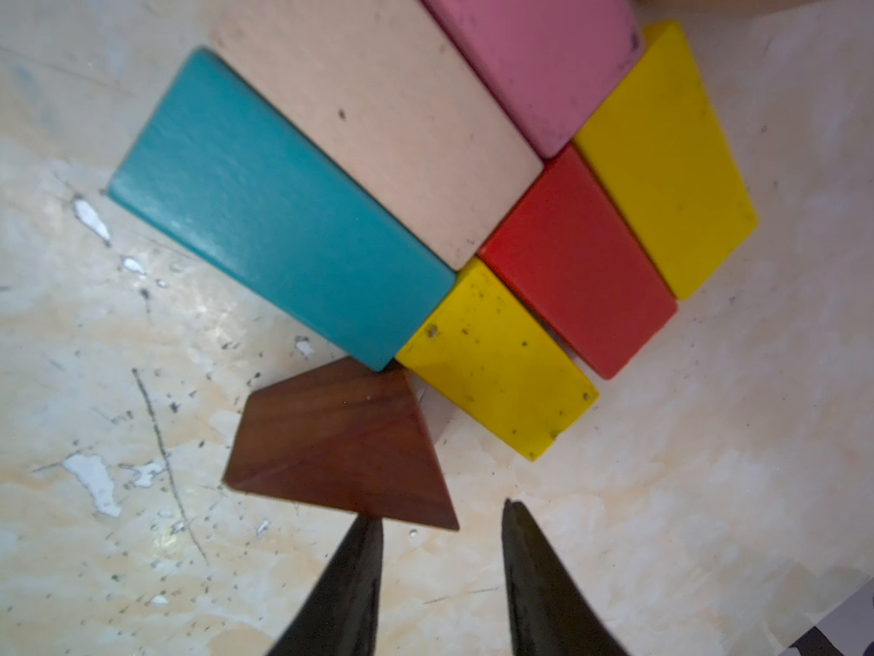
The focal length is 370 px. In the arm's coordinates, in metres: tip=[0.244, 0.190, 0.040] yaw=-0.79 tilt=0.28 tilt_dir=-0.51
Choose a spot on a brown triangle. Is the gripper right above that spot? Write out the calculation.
Brown triangle: at (338, 449)
Where the gripper would land: (442, 525)
Gap right in the picture ≈ -0.023 m
Gap up in the picture ≈ 0.029 m
Picture right, in the arm's axes = (cos(yaw), sin(yaw)) = (cos(-0.79), sin(-0.79)) = (0.704, -0.710)
Picture up, in the arm's axes = (-sin(yaw), cos(yaw)) = (0.710, 0.704)
Move = gap right × picture right + gap up × picture up = -0.023 × (0.704, -0.710) + 0.029 × (0.710, 0.704) = (0.004, 0.037) m
Target = tip + move = (0.244, 0.190) + (0.004, 0.037) = (0.248, 0.227) m
Distance to move = √(0.004² + 0.037²) = 0.037 m
Lined up (within 0.02 m)? 0.037 ≥ 0.02, so no
